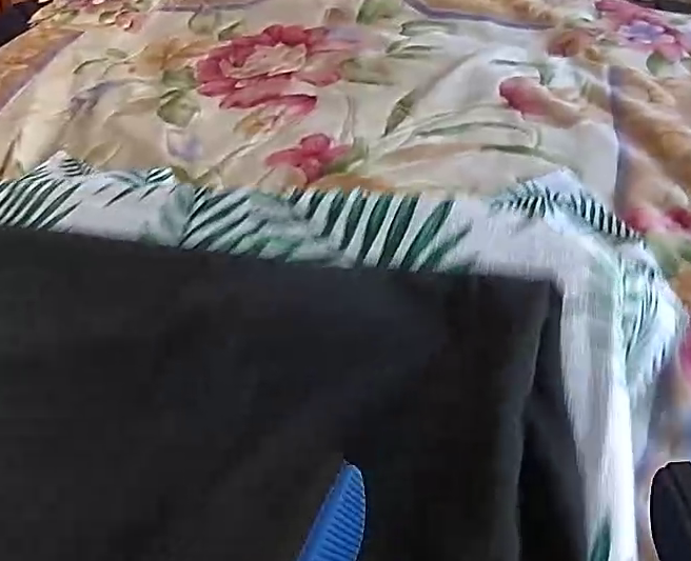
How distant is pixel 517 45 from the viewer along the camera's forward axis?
38.97 inches

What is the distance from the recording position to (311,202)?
347mm

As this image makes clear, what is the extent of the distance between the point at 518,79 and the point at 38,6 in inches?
39.78

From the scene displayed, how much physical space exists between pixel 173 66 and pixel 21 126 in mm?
268

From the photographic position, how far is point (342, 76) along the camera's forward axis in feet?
3.157

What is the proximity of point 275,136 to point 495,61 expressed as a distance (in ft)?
1.160

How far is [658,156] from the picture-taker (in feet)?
2.498

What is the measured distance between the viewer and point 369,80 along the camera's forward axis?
94.8 centimetres

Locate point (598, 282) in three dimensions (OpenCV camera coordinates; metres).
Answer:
(0.114, 0.000, 0.288)

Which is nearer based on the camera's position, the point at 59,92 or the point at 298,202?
the point at 298,202

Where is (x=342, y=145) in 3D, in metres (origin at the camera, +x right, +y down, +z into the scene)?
(-0.007, -0.167, 0.824)

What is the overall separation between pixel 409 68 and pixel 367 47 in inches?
4.10

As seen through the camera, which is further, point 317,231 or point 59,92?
point 59,92

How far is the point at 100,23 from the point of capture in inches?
45.06

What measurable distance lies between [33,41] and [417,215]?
1083 millimetres

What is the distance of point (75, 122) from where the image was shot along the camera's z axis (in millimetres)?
928

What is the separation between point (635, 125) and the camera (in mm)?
815

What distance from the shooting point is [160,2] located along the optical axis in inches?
47.49

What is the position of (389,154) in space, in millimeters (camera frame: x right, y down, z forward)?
(50, -152, 799)

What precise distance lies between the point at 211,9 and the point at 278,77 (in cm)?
31.7
